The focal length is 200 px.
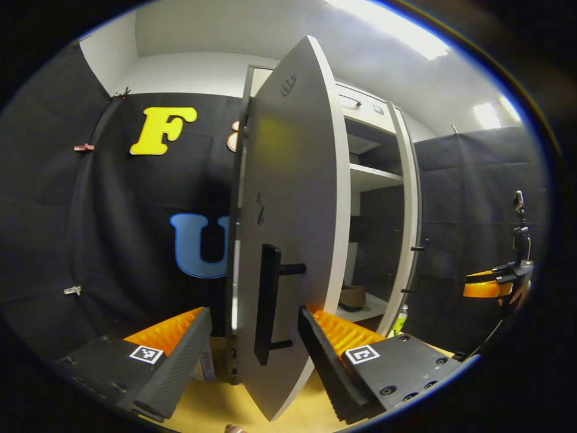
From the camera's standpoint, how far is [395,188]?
1.890ft

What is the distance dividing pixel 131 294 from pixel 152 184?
0.609 metres

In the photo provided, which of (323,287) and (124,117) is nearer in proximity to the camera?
(323,287)

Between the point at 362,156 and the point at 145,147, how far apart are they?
0.986 metres

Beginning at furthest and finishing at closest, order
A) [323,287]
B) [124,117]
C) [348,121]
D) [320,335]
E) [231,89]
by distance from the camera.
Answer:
[231,89] > [124,117] > [348,121] > [323,287] > [320,335]

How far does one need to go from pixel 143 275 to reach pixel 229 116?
103.3 cm

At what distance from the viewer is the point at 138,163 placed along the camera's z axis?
25.30 inches

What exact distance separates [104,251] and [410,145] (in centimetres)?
127.1

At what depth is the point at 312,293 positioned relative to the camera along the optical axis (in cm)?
14.4

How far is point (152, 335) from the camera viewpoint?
2.78 inches

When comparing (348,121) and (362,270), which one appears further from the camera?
(362,270)

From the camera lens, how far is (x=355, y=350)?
2.71 inches

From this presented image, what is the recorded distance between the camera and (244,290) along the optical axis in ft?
1.072

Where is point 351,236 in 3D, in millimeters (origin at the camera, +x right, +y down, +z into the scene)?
(264, 92, 762)

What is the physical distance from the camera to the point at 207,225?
817 millimetres

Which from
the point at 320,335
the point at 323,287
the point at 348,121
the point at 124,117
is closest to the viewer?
the point at 320,335

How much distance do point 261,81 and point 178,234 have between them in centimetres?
76.2

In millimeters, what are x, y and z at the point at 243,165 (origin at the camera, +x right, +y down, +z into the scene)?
(-91, -122, 384)

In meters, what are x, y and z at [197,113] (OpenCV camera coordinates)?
(-0.454, -0.633, 0.799)

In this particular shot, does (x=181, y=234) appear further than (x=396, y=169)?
Yes

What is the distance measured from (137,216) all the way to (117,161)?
1.054ft

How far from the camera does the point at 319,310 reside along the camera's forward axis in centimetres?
13.0

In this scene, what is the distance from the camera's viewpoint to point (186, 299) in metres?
0.757
